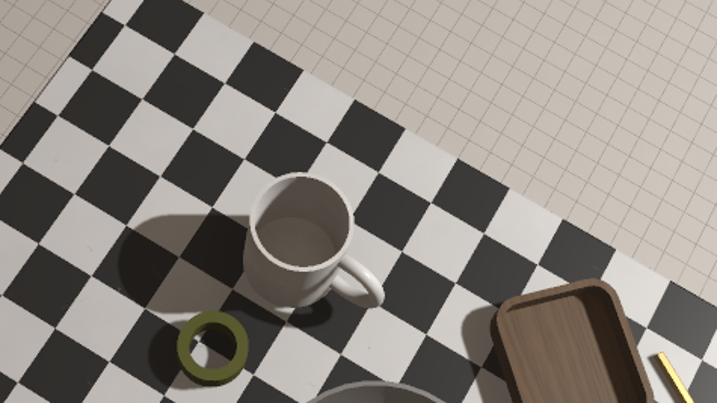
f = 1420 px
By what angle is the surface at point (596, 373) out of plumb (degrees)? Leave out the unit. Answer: 90
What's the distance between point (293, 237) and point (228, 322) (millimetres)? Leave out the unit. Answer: 81
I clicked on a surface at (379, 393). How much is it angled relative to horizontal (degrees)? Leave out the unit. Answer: 71
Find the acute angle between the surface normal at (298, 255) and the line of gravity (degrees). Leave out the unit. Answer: 0
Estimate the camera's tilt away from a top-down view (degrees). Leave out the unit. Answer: 22
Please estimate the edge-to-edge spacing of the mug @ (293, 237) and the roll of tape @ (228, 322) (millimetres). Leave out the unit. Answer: 28
